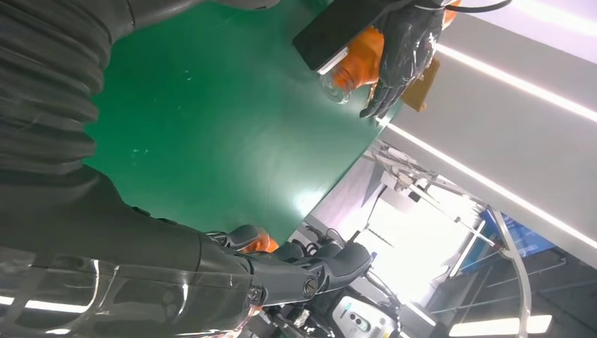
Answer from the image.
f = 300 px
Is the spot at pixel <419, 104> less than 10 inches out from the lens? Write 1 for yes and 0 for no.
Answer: 0
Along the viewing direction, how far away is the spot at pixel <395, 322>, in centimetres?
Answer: Somewhere near 163.3 centimetres.
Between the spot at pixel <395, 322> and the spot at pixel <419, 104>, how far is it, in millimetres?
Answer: It comes to 1443 millimetres.
